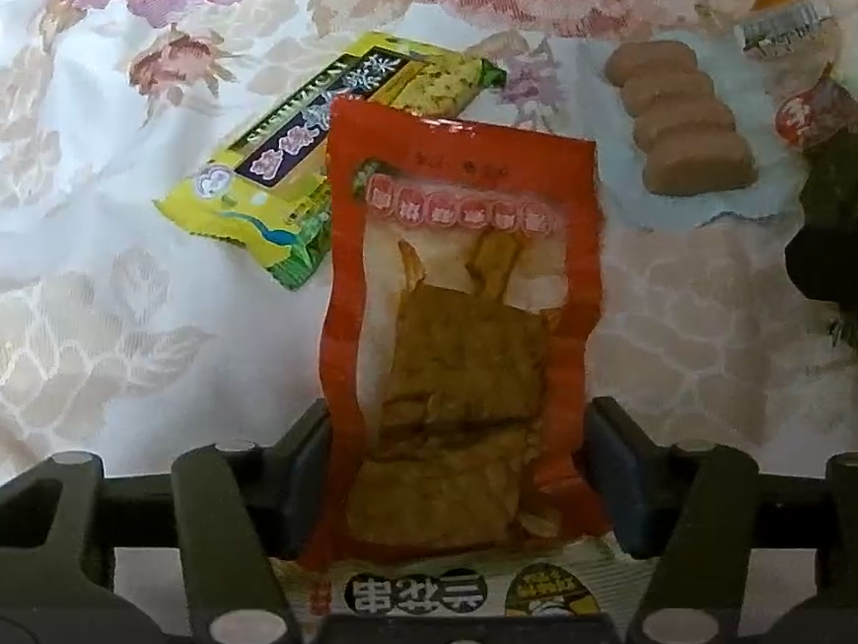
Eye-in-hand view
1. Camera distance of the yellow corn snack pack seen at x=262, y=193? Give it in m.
About 0.201 metres.
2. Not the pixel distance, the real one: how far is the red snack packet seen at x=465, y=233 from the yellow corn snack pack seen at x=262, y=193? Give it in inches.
About 2.4 inches.
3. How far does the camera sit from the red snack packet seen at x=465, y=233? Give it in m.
About 0.182 metres.
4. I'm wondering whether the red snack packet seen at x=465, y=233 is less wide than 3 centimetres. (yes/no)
No.
